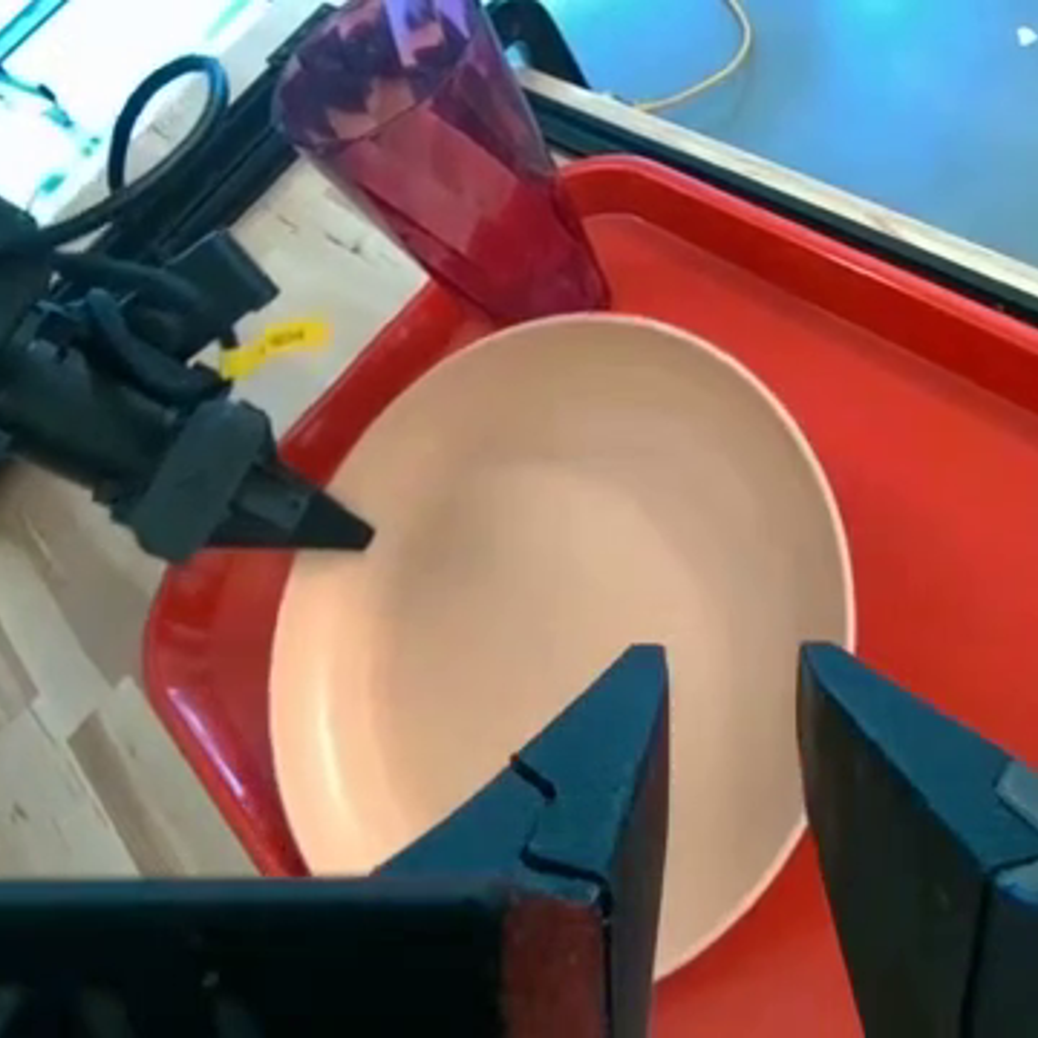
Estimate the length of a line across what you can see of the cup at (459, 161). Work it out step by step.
Real size ≈ 7.3 cm
Endpoints: (363, 206), (534, 128)
Size in the image = √((534 - 363)² + (206 - 128)²) = 188 px
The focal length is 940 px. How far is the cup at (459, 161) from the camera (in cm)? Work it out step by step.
Distance = focal length · real size / size in the image = 940 · 7.3 / 188 = 36.5 cm
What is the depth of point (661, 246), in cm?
47.7
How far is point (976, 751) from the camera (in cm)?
7.7
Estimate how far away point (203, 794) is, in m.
0.429
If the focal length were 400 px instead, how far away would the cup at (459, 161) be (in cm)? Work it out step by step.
Distance = focal length · real size / size in the image = 400 · 7.3 / 188 = 15.5 cm
